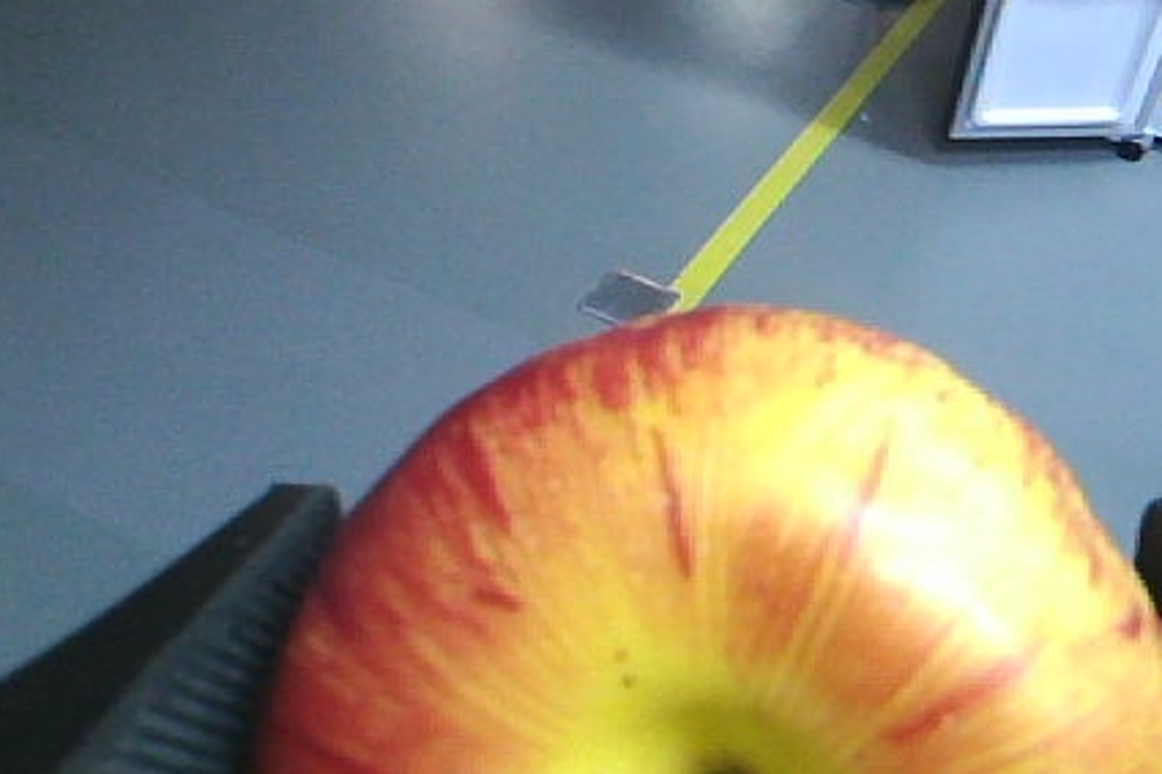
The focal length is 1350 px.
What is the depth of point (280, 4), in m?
2.576
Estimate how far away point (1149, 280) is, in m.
2.202
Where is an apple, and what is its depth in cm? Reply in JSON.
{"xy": [728, 638], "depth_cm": 9.2}
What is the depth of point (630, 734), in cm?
9.3
